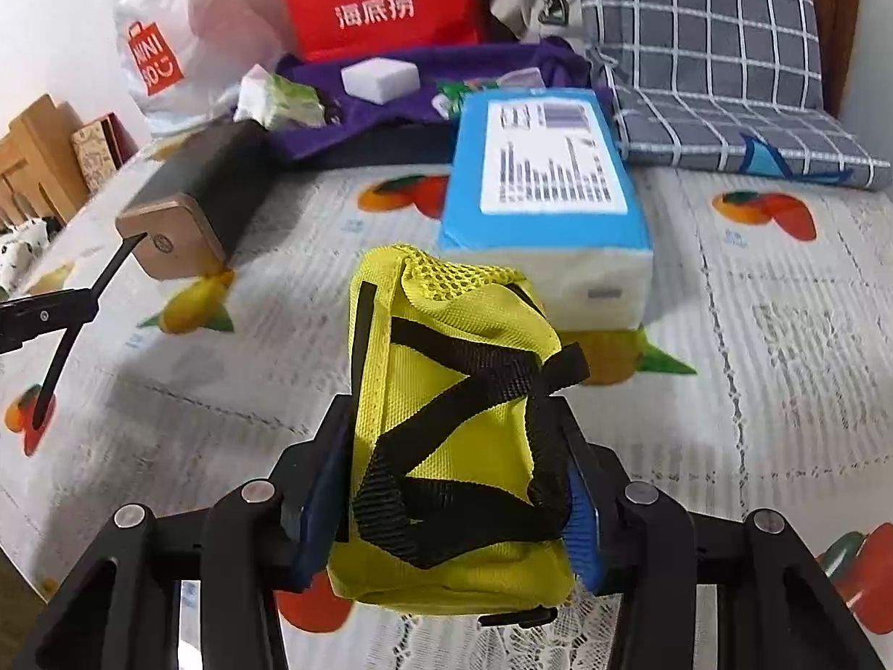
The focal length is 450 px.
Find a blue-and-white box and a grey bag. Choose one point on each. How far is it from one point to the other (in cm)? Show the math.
Blue-and-white box: at (543, 199), depth ≈ 18.8 cm
Grey bag: at (535, 3), depth ≈ 41.2 cm
Offset in the image plane ≈ 28.3 cm
Depth offset = 41.2 − 18.8 = 22.4 cm
Distance = √(offset in the image plane² + depth offset²) = √(28.3² + 22.4²) = 36.1 cm
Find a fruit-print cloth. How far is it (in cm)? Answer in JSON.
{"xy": [773, 380], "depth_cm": 16.8}
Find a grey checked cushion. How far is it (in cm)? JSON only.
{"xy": [696, 6], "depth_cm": 31.3}
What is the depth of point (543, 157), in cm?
21.1
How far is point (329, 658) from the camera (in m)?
0.119
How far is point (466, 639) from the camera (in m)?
0.122
